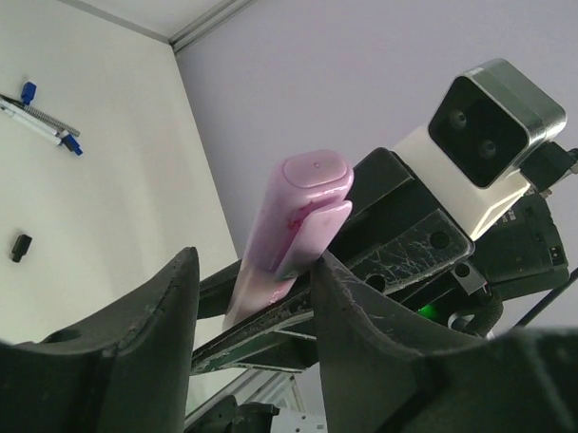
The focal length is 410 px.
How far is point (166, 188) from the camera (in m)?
0.750
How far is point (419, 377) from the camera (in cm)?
4.9
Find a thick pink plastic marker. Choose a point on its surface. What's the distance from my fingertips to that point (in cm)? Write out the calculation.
Where the fingertips would meet: pixel (255, 255), depth ≈ 14.9 cm
Thick pink plastic marker: pixel (306, 209), depth ≈ 10.4 cm
Forward = object depth − fingertip depth = 10.4 − 14.9 = -4.5 cm
Right of the fingertips ≈ 1.3 cm
Down from the fingertips ≈ -1.7 cm
Distance = √(forward² + right² + down²) = √((-4.5)² + 1.3² + (-1.7)²) = 5.0 cm
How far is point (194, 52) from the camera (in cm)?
94.8
